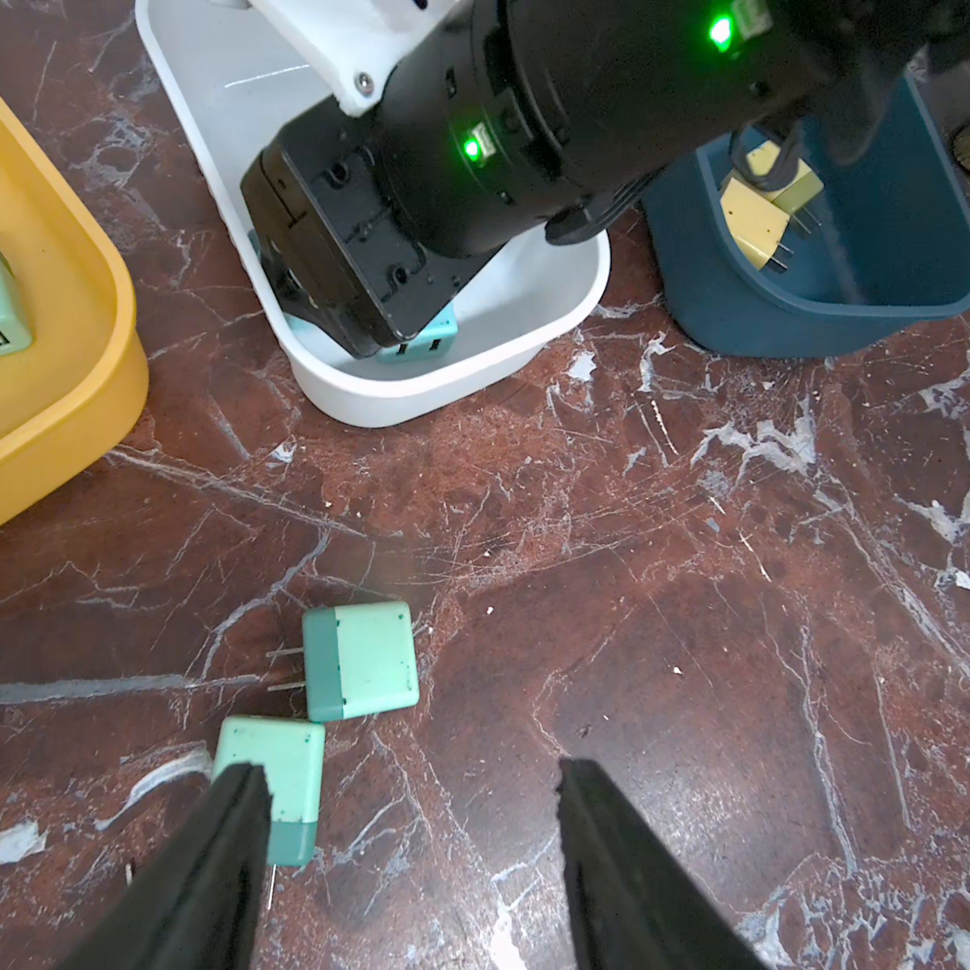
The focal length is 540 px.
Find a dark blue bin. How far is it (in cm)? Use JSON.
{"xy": [899, 277], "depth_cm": 33.1}
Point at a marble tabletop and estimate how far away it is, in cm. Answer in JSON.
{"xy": [731, 588], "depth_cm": 28.6}
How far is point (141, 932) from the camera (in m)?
0.061
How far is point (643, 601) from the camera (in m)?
0.276
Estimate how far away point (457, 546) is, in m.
0.269
